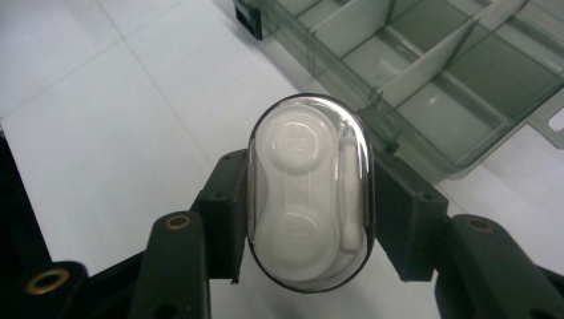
Which one's nearer, the spot at pixel (144,113) or the spot at pixel (230,208)? Reply in plain English. It looks like the spot at pixel (230,208) is nearer.
The spot at pixel (141,16) closer than 10 centimetres to the lens? no
Farther one, the spot at pixel (258,150) or the spot at pixel (55,303)? Reply in plain English. The spot at pixel (258,150) is further away.
the depth at the spot at pixel (225,239) in cm? Reply in plain English. Around 7.2 centimetres.
Need depth of the spot at pixel (116,226) from the camera. (Unit: cm) Reply in plain English. Looks like 17.1 centimetres.
Find the distance between the spot at pixel (141,16) and the spot at pixel (230,208). (Unit: cm) Reply in plain English. Looks like 22.2 centimetres.
In the actual world, the spot at pixel (116,226) is how far from the spot at pixel (225,239) in cm? Reply in plain English. Best guess: 13.1 centimetres.
